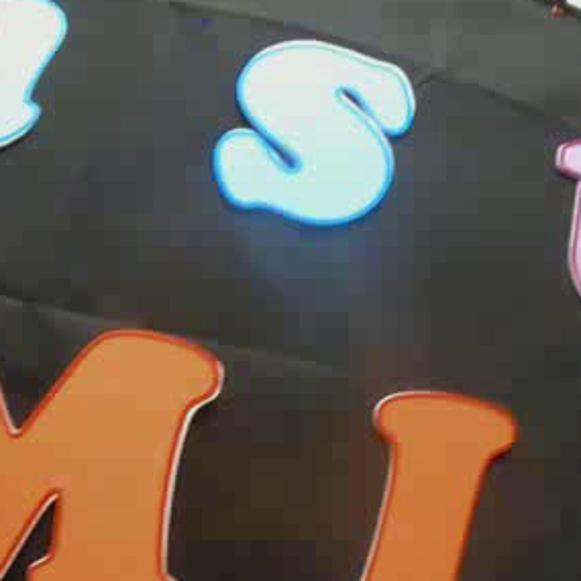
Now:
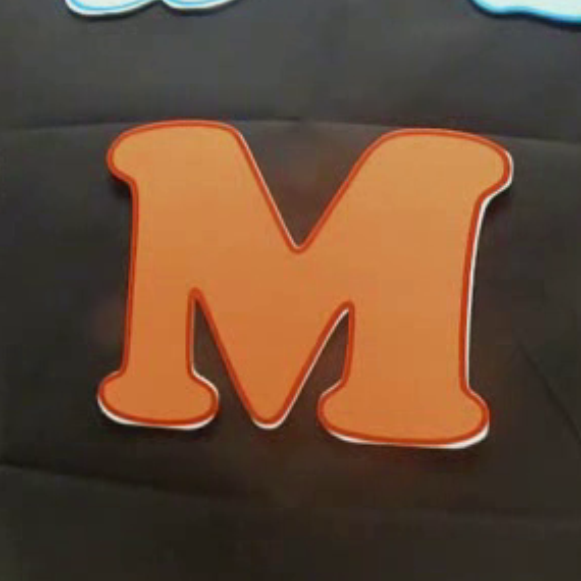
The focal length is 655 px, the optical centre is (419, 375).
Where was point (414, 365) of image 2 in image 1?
[116, 549]
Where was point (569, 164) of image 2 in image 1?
[281, 375]
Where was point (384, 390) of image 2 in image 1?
[88, 567]
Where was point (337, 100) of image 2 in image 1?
[71, 283]
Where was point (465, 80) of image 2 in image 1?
[197, 276]
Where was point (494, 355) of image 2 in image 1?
[191, 546]
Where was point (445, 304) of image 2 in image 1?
[142, 496]
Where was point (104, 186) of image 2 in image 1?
out of view
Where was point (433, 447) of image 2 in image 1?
out of view
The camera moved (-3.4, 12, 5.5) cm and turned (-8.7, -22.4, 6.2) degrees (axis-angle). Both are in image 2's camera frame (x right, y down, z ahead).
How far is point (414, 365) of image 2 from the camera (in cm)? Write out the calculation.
Same point in image 1: (116, 549)
Lens distortion: too large to triangulate
Depth by eye ≈ 57.6 cm
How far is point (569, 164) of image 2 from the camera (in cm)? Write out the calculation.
Same point in image 1: (281, 375)
Lens distortion: too large to triangulate
Depth by eye ≈ 55.3 cm
